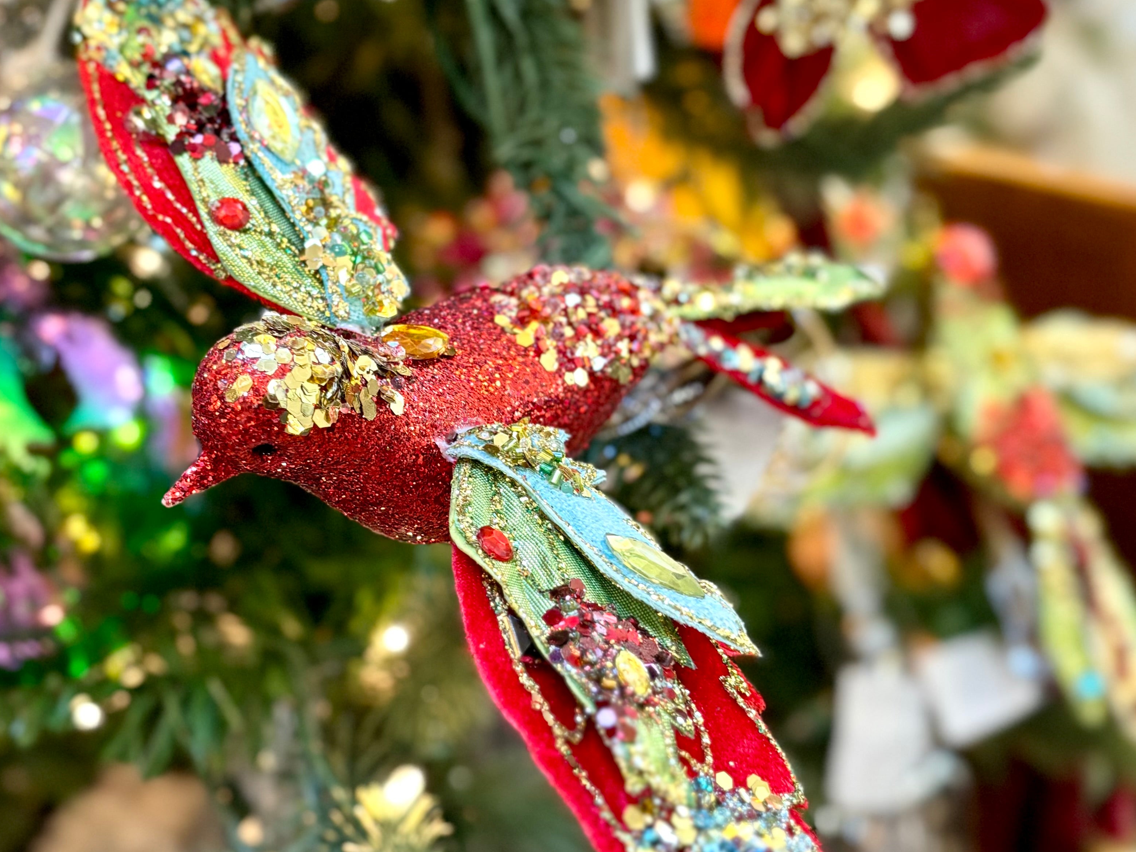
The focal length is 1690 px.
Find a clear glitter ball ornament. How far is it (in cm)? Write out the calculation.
Location: (46, 175)
Edges: (12, 100), (88, 259)
Size in pixels = √((88 - 12)² + (259 - 100)²) = 176 px
Physical size ≈ 6.0 cm
Depth = focal length × physical size / size in pixels = 1690 × 6.0 / 176 = 57.6 cm
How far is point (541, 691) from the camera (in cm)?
44.8
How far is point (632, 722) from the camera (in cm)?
43.8
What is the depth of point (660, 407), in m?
0.621
